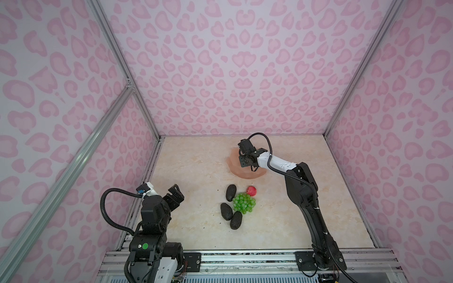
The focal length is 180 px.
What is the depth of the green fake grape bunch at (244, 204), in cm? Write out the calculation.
Edges: (236, 196), (251, 211)
Actual size ~ 10.4 cm
Size in the image = sqrt((251 - 236)**2 + (211 - 196)**2) = 21 px
Depth = focal length * actual size / size in the image = 180 * 10.4 / 21 = 89.1 cm
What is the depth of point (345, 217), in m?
0.873
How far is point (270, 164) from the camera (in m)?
0.707
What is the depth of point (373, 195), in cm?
87.8
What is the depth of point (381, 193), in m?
0.833
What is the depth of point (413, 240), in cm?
68.4
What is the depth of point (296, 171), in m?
0.643
